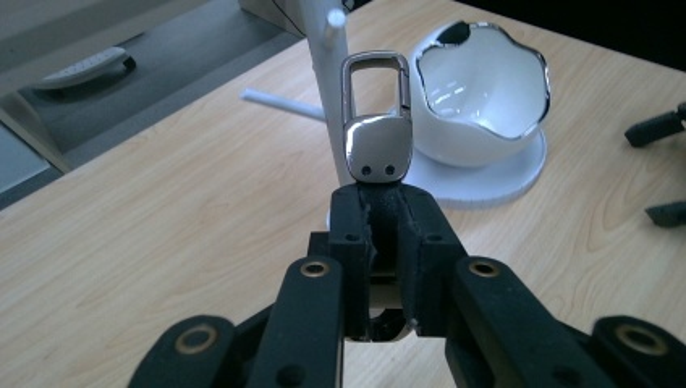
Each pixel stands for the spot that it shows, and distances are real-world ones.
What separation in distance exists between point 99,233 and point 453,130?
354mm

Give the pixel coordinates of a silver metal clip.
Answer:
(376,122)

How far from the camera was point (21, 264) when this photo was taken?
340 mm

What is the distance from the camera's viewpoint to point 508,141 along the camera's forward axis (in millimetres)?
278

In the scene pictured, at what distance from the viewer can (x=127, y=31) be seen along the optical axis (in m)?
1.168

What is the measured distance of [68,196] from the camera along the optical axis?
38.9 cm

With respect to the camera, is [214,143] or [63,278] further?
[214,143]

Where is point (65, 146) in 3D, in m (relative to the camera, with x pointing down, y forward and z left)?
(-0.186, 1.344, 1.073)

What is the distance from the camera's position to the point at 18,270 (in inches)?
13.24

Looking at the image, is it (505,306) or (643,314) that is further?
(643,314)

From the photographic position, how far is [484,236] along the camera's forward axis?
1.010ft

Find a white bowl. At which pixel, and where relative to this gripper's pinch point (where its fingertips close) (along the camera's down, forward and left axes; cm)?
(484, 89), offset (-11.5, 24.4, -13.5)

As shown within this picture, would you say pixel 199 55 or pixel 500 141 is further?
pixel 199 55

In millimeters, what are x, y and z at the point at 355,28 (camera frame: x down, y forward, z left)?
(-262, 552, -19)

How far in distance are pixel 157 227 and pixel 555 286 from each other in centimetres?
36.4

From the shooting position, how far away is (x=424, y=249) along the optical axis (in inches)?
3.08

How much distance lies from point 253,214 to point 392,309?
10.35 inches

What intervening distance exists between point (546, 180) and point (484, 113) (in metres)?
0.089

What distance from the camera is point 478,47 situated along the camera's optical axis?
33.8 centimetres
